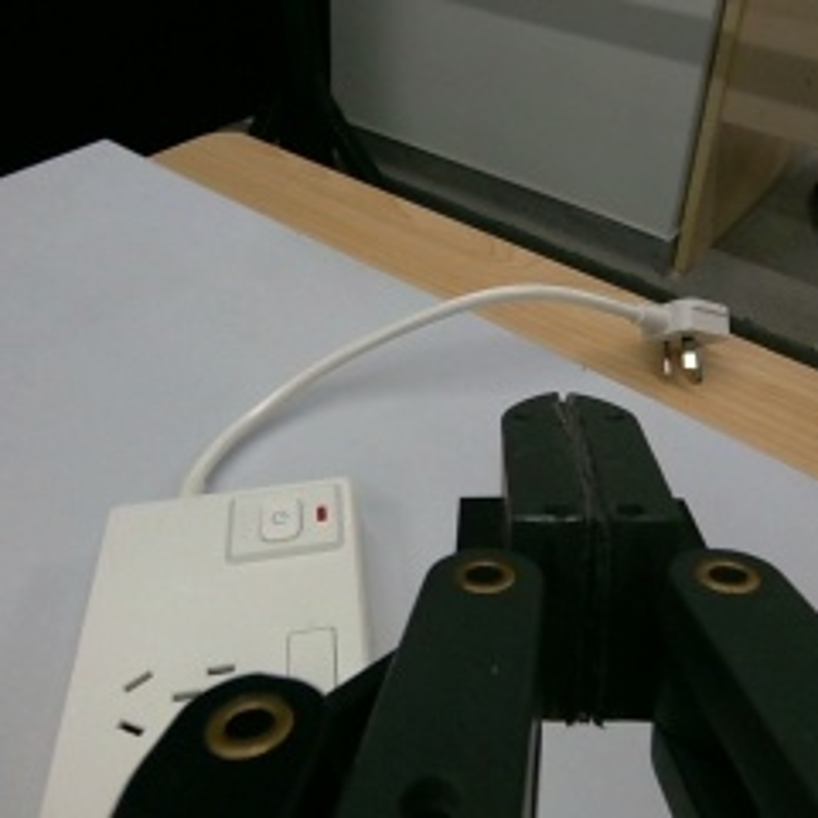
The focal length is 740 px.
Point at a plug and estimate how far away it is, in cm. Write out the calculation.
Location: (683, 322)
Edge pixels: (685, 301), (685, 376)
Size in the image = 376 − 301 = 75 px
True size ≈ 3.7 cm
Distance = focal length × true size / size in the image = 740 × 3.7 / 75 = 36.5 cm
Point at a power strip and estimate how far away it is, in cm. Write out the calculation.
Location: (226, 598)
Edge pixels: (75, 665), (366, 628)
Size in the image = √((366 − 75)² + (665 − 628)²) = 293 px
True size ≈ 8.5 cm
Distance = focal length × true size / size in the image = 740 × 8.5 / 293 = 21.5 cm
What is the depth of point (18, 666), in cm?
23.9
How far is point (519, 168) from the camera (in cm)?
159.4
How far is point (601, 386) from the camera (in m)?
0.344
